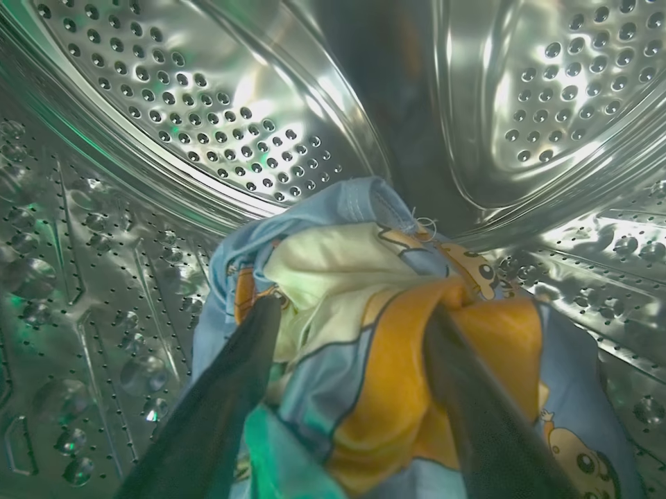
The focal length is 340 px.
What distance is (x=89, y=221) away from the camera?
0.846 feet

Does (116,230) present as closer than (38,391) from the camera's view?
No

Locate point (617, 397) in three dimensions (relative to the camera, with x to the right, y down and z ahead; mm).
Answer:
(159, 83, 176)

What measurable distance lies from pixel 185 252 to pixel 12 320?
0.387 feet

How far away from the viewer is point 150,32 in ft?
0.769

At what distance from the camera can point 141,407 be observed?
0.715 ft

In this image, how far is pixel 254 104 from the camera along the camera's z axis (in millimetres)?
266

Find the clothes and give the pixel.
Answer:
(398, 373)

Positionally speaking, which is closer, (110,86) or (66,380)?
(66,380)

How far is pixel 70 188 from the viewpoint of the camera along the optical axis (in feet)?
0.842

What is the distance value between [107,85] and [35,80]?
0.044 meters

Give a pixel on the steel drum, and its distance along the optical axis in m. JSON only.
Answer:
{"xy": [189, 104], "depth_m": 0.270}

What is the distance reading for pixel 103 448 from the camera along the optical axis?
197 mm

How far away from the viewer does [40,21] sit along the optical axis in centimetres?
22.7

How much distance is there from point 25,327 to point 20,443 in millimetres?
63

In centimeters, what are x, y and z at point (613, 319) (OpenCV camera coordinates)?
(17.4, 4.4, 19.7)

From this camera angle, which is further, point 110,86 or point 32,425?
point 110,86

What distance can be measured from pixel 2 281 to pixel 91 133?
0.417 ft

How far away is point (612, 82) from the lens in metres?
0.198
